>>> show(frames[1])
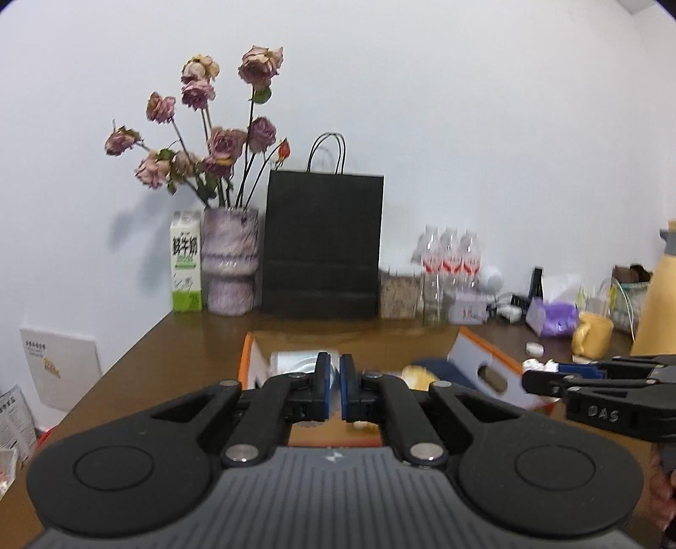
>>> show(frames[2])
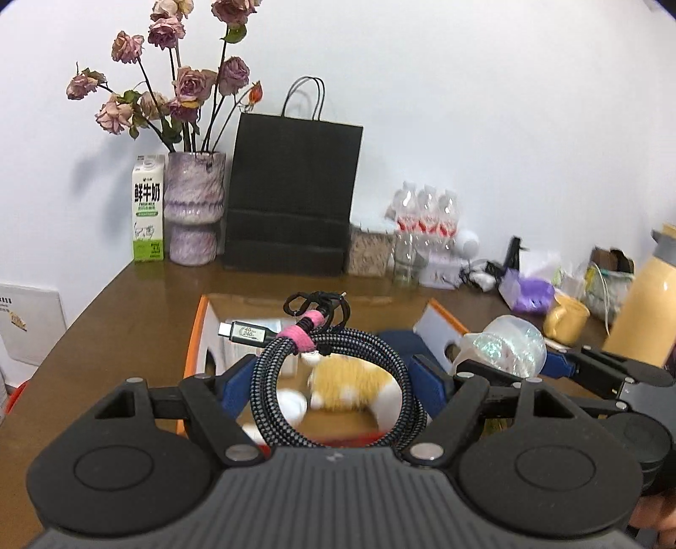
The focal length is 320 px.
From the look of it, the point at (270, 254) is 0.65 meters from the camera.
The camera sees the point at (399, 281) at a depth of 0.72 meters.
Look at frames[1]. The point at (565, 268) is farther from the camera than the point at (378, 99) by 0.17 meters.
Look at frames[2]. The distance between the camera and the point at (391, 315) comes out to 0.46 meters.
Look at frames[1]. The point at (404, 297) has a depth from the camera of 0.73 meters.
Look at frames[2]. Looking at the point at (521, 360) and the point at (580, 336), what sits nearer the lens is the point at (521, 360).
